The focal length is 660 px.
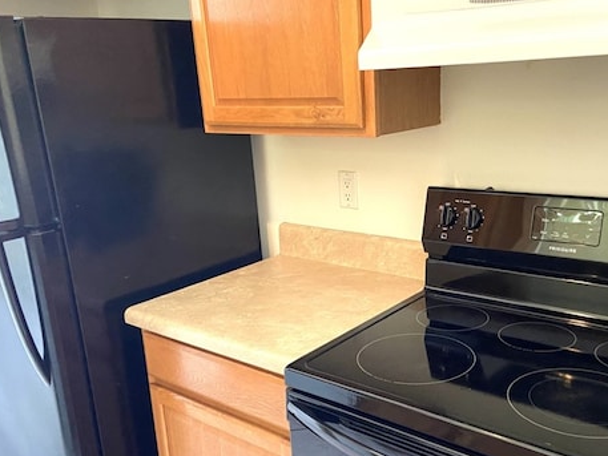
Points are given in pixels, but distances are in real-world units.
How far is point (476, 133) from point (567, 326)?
1.64 ft

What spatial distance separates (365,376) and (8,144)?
37.3 inches

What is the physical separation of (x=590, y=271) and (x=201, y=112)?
1.09 meters

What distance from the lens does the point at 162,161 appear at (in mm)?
1768

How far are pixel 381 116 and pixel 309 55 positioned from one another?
0.21 m

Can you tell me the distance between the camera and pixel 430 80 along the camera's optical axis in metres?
1.55

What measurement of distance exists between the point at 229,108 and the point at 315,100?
28 centimetres

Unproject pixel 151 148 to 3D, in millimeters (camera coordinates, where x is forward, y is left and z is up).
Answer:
(1737, 393, 205)

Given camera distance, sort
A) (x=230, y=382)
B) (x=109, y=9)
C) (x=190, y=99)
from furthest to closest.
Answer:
(x=109, y=9)
(x=190, y=99)
(x=230, y=382)

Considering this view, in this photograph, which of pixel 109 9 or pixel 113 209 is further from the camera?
pixel 109 9

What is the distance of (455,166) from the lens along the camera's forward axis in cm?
162

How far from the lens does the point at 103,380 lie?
5.56 feet

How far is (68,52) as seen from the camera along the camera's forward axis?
1.55m

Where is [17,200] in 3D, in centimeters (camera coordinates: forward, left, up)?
(154, 64, 6)

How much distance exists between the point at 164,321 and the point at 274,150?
2.19 ft

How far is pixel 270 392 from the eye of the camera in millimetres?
1379

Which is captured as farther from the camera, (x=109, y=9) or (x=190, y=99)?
(x=109, y=9)

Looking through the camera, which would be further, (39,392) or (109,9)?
(109,9)

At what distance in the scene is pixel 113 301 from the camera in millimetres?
1694

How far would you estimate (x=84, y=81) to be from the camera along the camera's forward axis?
1.58 meters

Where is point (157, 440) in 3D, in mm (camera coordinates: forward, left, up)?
(1758, 388, -567)

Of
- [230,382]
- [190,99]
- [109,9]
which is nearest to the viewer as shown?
[230,382]

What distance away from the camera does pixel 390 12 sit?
1.26m
